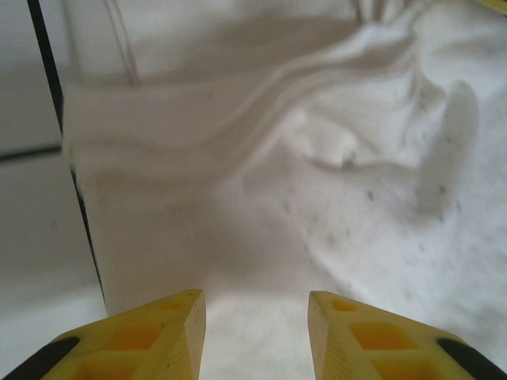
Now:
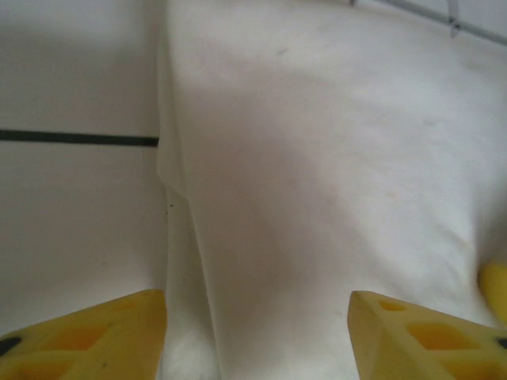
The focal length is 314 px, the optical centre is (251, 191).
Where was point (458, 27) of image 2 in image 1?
out of view
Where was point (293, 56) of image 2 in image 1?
[174, 16]
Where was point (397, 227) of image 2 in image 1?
[348, 187]
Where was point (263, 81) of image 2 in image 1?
[139, 56]
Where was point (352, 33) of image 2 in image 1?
out of view
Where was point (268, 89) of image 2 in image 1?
[147, 63]
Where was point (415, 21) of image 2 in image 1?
out of view
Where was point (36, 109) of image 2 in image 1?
out of view
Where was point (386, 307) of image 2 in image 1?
on the gripper
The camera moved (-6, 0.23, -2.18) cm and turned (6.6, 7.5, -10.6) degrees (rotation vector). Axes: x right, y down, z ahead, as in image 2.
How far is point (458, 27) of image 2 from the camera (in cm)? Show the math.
Match in image 1: out of view, so can't triangulate
Estimated depth ≈ 23.2 cm
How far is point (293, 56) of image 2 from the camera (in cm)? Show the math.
Match in image 1: (174, 16)
Lens distortion: small
With the camera's turn undone = (174, 16) rotated by (-6.6, -7.5, 10.6) degrees = (165, 41)
Disparity in x = 165 − 293 = -128 px
Pixels from centre = 165 − 251 = -86 px
Depth = (focal length × move right − pixels from centre × move ahead) ÷ disparity = (314 × (-6) − (-86) × (-2.18)) ÷ (-128) = (-1884 − 187.48) ÷ (-128) = -2071.48 ÷ (-128) = 16.2 cm
